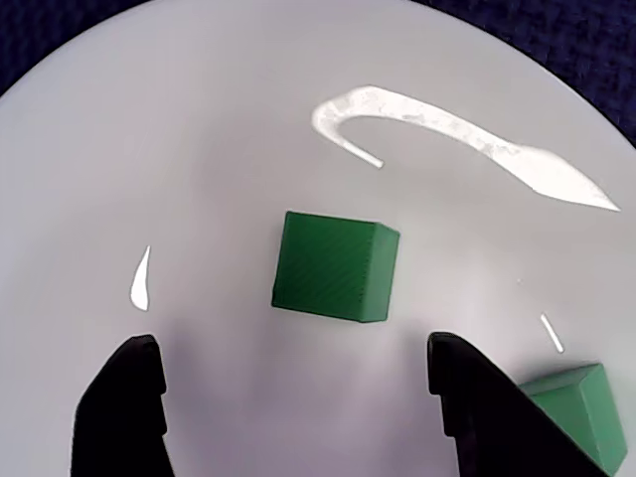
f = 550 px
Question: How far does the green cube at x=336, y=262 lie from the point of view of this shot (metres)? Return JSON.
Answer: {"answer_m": 0.12}

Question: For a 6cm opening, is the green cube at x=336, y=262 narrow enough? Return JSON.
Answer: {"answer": true}

